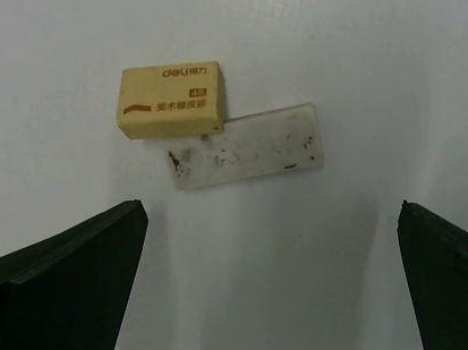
the tan eraser seen at (171, 97) lateral side: left
TCP to the tan eraser seen at (171, 97) along tool axis (inches): 0.9
